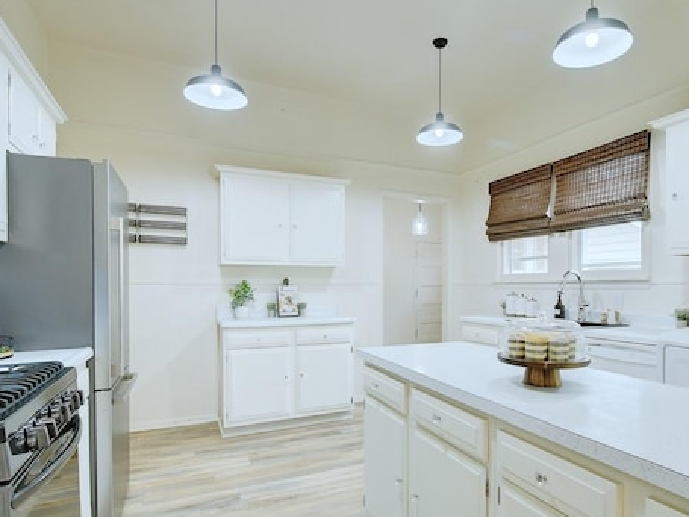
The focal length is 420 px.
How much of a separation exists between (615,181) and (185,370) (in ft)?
13.7

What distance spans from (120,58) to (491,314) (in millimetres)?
4408

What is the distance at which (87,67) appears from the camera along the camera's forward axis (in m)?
4.11

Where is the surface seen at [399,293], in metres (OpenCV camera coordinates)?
(0.91, 0.58, 6.67)

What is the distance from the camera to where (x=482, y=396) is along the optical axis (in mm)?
1247

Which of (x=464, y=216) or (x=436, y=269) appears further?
(x=436, y=269)

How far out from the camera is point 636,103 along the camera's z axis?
3265 mm

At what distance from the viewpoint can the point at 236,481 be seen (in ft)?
9.35

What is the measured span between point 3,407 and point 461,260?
4.79m

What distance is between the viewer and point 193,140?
4.35m

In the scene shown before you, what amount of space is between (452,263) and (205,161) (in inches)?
119

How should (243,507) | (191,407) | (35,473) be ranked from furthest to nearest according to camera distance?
1. (191,407)
2. (243,507)
3. (35,473)

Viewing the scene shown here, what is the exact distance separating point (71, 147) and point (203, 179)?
1.05 meters

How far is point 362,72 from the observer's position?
13.9 feet

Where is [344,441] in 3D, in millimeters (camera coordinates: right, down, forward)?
(16, 1560, 3483)

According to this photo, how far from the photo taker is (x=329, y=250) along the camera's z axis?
4.42 m

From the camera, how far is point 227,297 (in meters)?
4.32

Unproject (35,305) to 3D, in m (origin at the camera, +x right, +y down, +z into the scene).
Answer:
(-1.42, 0.23, 2.15)

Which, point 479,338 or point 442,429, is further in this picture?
point 479,338

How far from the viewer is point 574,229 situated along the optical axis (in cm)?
369

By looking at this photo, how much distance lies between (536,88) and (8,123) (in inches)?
165

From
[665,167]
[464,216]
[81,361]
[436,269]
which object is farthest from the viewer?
[436,269]
